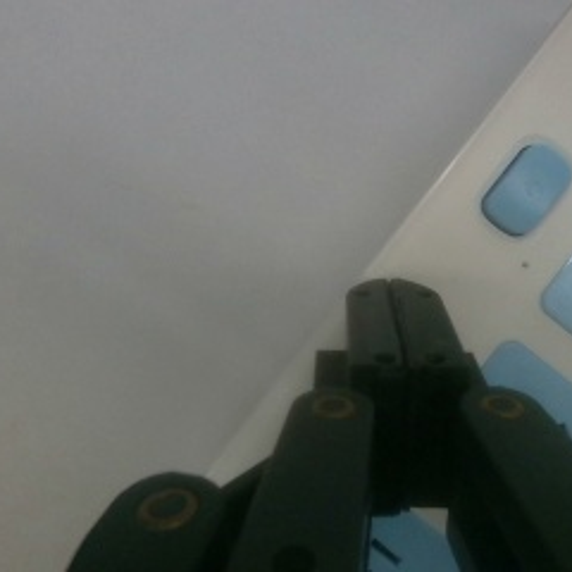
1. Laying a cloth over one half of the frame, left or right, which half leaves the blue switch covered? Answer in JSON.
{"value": "right"}
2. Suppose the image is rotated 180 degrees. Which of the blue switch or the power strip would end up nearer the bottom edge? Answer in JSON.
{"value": "the blue switch"}
